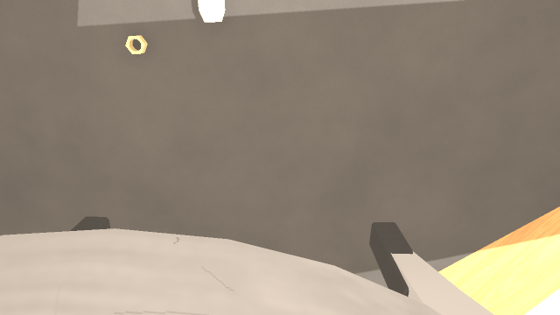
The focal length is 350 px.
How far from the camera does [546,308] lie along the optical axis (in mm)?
1426

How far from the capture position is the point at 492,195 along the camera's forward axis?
24.5cm

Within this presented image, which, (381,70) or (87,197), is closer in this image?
(381,70)

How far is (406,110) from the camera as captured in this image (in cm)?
22.0

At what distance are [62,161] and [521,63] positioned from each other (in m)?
0.298

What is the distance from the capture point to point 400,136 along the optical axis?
0.227 meters

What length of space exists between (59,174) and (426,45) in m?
0.250

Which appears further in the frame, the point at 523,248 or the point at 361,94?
the point at 523,248

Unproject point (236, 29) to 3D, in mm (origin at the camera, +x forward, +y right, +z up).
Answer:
(200, -25, 74)

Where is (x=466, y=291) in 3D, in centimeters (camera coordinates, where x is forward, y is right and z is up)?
(28.0, 15.1, -10.9)

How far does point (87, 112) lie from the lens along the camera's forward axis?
0.716 ft

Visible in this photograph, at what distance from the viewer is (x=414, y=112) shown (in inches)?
8.69

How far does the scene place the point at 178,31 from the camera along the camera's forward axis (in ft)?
0.657

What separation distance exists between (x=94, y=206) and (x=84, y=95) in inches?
3.15

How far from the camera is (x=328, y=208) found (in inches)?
9.75

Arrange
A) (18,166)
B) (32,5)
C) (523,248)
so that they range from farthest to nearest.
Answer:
(523,248) > (18,166) > (32,5)

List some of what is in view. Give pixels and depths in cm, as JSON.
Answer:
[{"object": "nut", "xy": [132, 48], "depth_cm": 20.1}]

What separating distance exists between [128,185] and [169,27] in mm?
110
